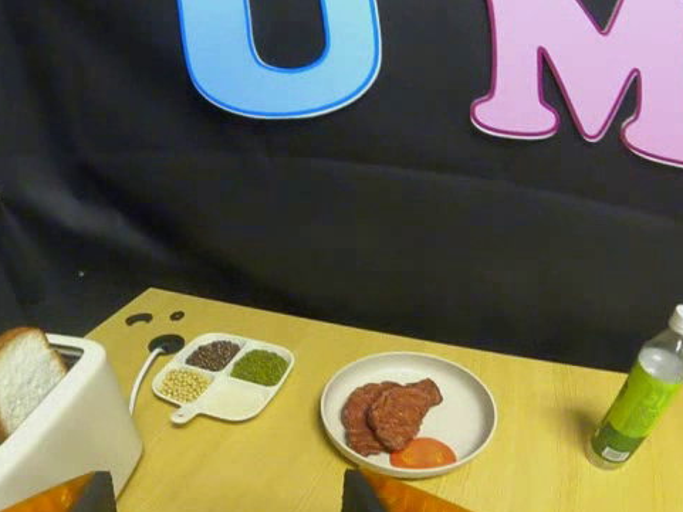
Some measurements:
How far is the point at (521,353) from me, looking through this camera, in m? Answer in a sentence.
The point at (521,353) has a depth from the camera of 0.662 metres.
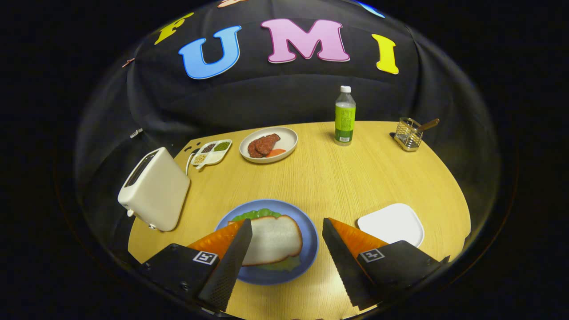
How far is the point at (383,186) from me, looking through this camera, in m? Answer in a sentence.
The point at (383,186) has a depth from the camera of 0.295 metres.
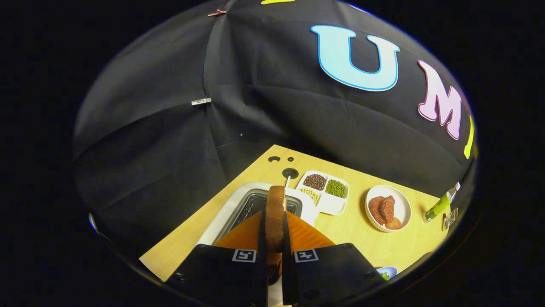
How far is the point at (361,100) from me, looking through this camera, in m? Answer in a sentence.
The point at (361,100) has a depth from the camera of 0.363 metres.
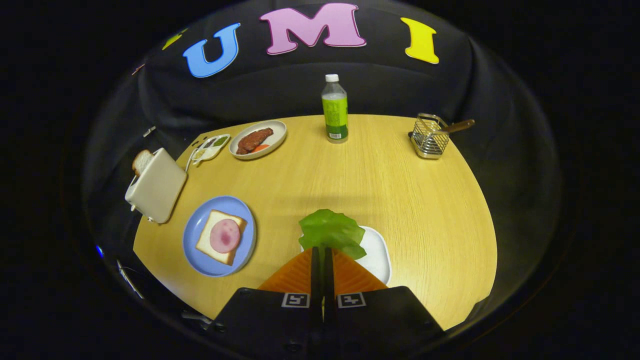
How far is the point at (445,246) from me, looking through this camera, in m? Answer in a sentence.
The point at (445,246) has a depth from the camera of 0.218 metres.
